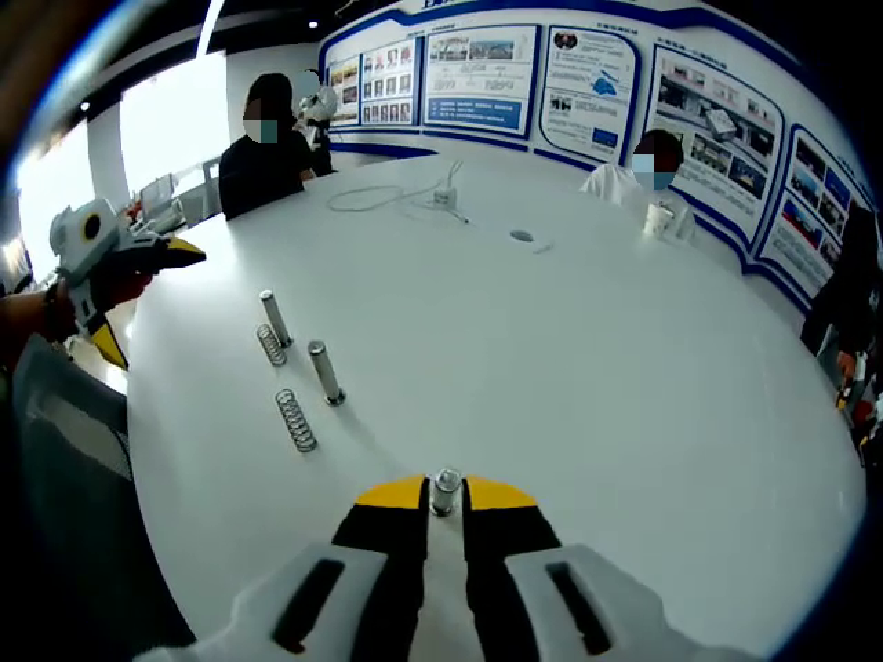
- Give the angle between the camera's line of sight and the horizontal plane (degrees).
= 43
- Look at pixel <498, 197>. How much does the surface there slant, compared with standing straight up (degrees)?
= 90
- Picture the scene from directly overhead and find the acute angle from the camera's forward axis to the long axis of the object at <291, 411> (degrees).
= 41
